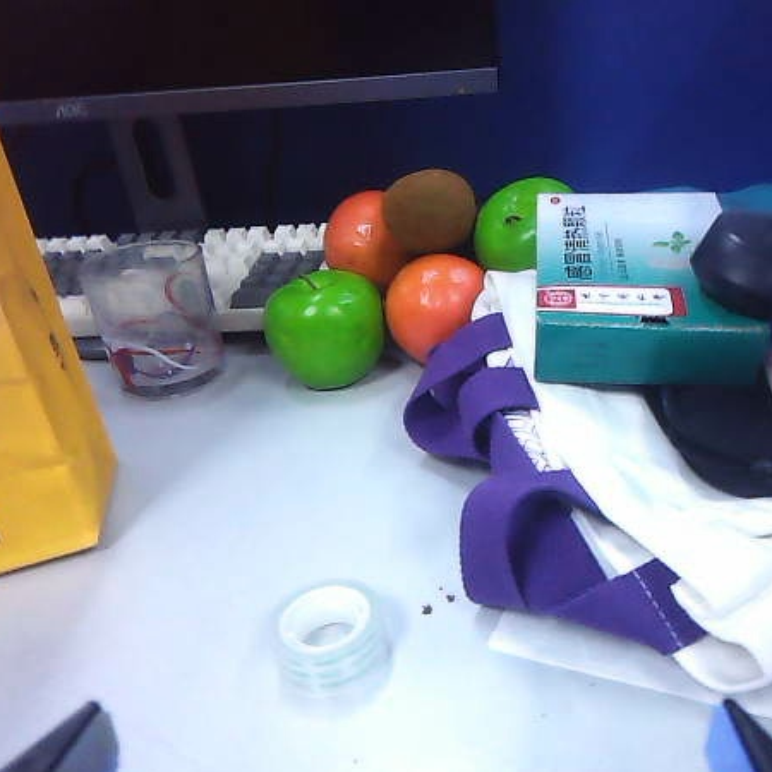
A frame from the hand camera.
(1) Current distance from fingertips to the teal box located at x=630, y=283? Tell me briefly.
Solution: Roughly 12.5in.
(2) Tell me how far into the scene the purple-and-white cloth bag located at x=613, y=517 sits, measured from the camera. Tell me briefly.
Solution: 12.1in from the camera.
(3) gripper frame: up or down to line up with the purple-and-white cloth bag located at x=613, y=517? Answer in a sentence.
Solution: In the gripper's own frame, the vertical direction toward the purple-and-white cloth bag located at x=613, y=517 is down.
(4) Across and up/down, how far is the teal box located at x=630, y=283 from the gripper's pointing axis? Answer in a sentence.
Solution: The sideways and vertical offset from the gripper's axis to the teal box located at x=630, y=283 is 2.9in to the right and 2.7in down.
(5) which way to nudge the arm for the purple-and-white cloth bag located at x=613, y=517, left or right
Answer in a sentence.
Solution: For the purple-and-white cloth bag located at x=613, y=517, it's right.
